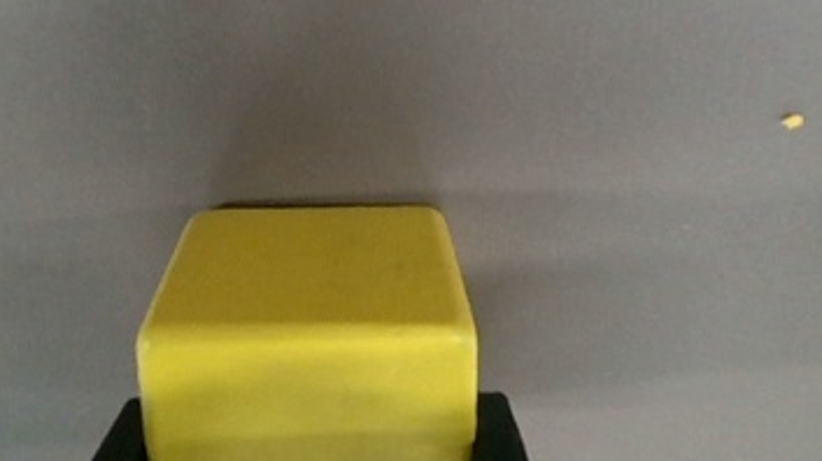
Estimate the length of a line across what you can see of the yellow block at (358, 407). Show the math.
True span ~ 5.0 cm
Edges: (143, 407), (476, 407)
Span in the image = 476 - 143 = 333 px
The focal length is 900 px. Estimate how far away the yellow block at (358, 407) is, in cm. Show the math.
Depth = focal length * true span / span in the image = 900 * 5.0 / 333 = 13.5 cm
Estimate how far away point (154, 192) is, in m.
0.180
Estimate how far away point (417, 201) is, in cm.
17.9
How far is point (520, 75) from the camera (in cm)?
16.8
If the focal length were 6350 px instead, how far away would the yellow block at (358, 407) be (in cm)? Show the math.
Depth = focal length * true span / span in the image = 6350 * 5.0 / 333 = 95.3 cm
